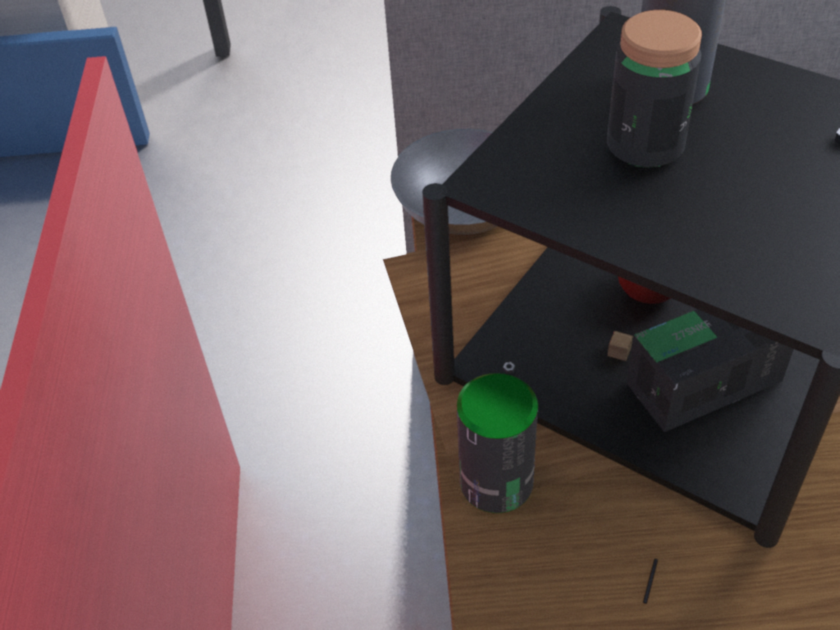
the box @ (700, 367) observed depth: 888 millimetres
depth of the can @ (496, 441): 808 millimetres
farthest of the cube @ (620, 345) and the point at (499, 109): the point at (499, 109)
camera range to the point at (116, 188): 1089 millimetres
the point at (214, 9) → the cube @ (620, 345) length: 1744 millimetres
camera depth of the point at (473, 568): 859 millimetres
